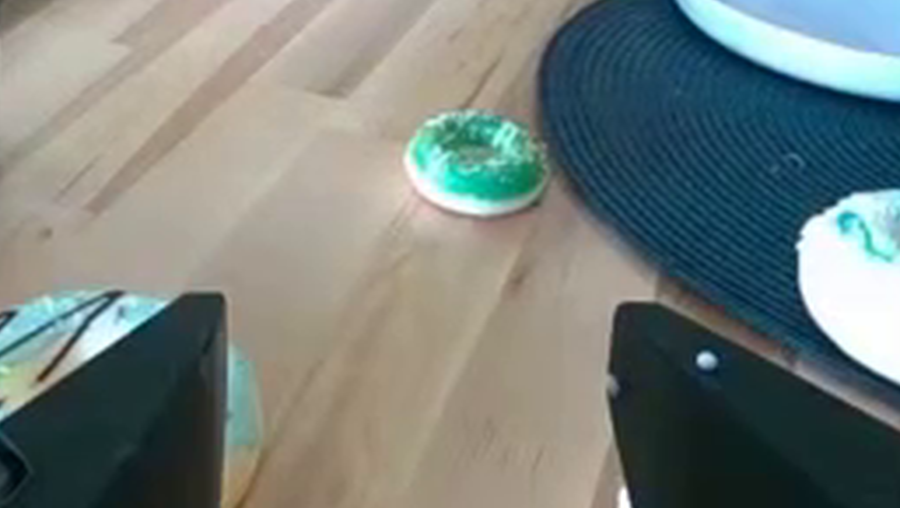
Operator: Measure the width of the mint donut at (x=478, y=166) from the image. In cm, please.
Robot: 5 cm
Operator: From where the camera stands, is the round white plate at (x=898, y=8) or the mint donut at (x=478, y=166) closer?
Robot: The mint donut
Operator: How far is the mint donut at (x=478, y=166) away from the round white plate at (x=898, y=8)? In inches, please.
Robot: 11 in
